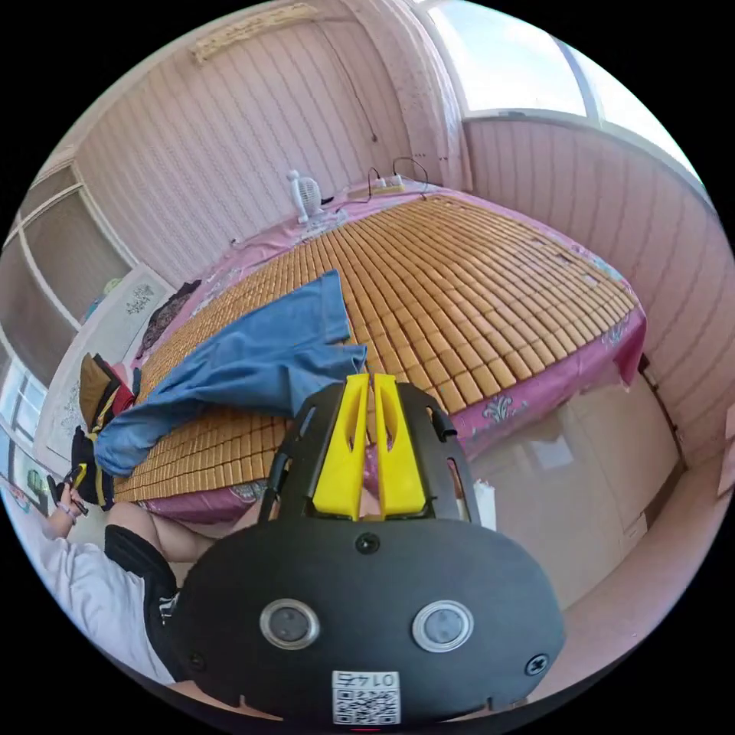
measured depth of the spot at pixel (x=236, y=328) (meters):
0.52
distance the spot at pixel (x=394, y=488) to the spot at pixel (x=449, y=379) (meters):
0.21
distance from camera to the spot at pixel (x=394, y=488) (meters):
0.06
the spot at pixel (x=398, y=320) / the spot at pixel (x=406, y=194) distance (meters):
0.86
